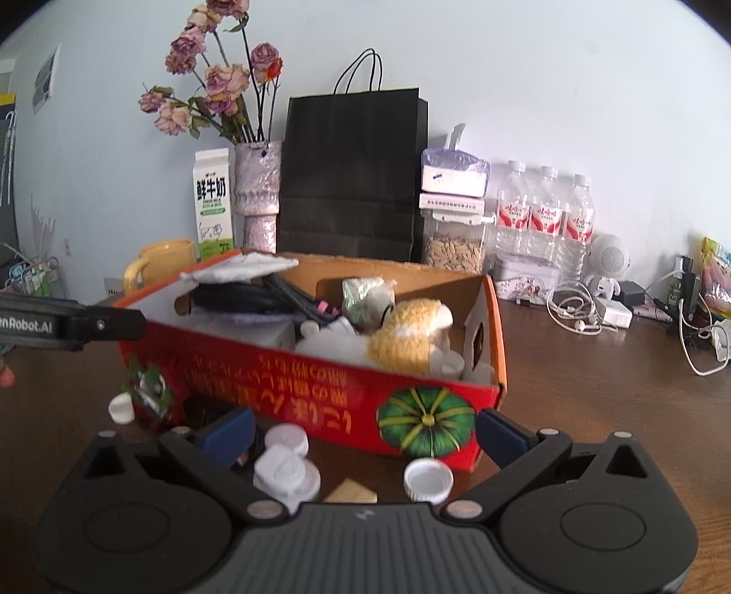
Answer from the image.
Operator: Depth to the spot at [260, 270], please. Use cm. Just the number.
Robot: 28.7
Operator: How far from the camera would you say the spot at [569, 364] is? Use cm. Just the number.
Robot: 33.3
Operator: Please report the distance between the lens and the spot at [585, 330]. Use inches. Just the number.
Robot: 16.5
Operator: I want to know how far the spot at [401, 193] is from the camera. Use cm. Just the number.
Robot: 51.6
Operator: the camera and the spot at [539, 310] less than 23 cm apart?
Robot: no
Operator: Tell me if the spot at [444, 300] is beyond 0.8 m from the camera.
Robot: no
